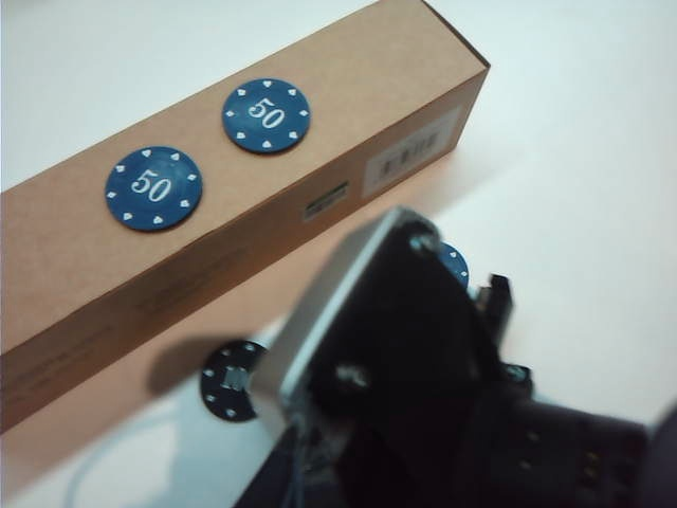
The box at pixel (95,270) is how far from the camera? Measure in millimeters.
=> 189 mm
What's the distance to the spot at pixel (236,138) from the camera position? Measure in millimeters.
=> 210 mm
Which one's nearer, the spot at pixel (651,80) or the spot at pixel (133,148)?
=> The spot at pixel (133,148)
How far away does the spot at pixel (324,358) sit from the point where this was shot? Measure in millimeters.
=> 107 mm
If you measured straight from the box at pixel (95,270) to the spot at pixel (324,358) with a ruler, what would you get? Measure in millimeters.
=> 125 mm
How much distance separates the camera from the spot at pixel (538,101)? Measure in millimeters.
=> 310 mm
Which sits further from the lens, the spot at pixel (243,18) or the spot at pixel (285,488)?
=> The spot at pixel (243,18)
